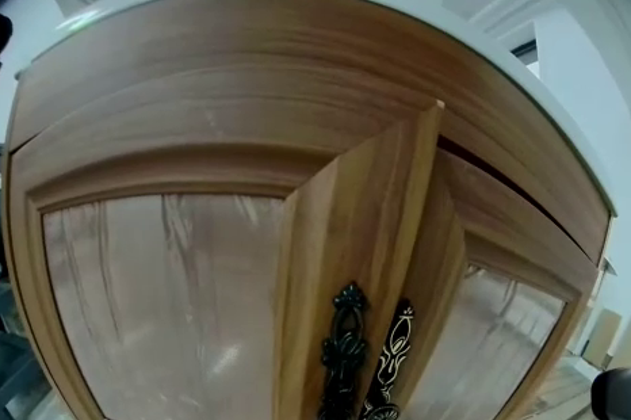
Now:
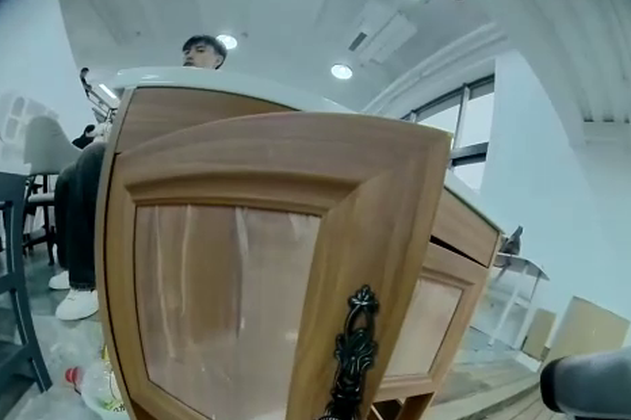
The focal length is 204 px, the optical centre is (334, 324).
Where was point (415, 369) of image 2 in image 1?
[475, 417]
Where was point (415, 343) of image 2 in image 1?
[483, 385]
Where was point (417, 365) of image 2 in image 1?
[480, 411]
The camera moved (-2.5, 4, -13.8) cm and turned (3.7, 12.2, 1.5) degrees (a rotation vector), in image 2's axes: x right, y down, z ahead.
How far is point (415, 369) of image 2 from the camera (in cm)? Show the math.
Same point in image 1: (475, 417)
Lens distortion: too large to triangulate
Estimated depth ≈ 37.6 cm
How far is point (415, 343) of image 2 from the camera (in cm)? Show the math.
Same point in image 1: (483, 385)
Lens distortion: too large to triangulate
Estimated depth ≈ 34.5 cm
